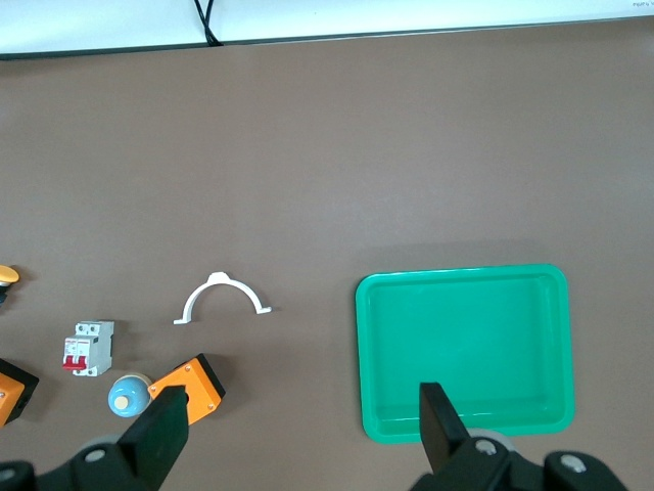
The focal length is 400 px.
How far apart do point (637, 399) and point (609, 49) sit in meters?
0.58

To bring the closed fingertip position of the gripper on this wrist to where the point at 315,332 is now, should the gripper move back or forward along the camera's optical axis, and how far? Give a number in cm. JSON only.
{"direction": "forward", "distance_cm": 47.0}

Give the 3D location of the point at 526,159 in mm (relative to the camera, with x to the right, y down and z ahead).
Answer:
(323, -144, 644)

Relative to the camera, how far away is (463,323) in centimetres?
63.6

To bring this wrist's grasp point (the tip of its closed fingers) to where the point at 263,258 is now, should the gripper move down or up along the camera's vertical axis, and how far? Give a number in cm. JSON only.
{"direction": "up", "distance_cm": 4.2}

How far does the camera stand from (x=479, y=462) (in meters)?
0.10

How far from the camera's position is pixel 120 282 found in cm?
63.0

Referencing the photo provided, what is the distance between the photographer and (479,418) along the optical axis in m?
0.63

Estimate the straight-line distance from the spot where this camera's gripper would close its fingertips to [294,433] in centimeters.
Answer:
52.7

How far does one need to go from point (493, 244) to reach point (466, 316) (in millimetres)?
124

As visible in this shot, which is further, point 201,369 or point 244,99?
point 244,99

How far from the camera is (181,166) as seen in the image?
2.082 feet

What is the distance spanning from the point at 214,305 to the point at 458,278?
390mm

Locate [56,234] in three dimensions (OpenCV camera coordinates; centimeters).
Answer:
(-43.8, -2.0, 62.9)

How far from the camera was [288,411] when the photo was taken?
0.63 meters

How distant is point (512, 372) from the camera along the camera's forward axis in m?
0.64

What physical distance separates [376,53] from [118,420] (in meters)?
0.72

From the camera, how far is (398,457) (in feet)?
2.08

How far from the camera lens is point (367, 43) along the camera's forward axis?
64.2 cm

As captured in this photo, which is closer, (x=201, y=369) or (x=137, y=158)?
(x=201, y=369)

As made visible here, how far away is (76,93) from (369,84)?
0.47 m

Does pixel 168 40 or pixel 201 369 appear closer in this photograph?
pixel 201 369

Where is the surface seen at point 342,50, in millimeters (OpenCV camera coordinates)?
(22, -320, 641)

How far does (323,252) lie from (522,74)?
440 mm

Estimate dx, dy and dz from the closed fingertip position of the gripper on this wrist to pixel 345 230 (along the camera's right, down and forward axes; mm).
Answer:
(37, -86, 474)
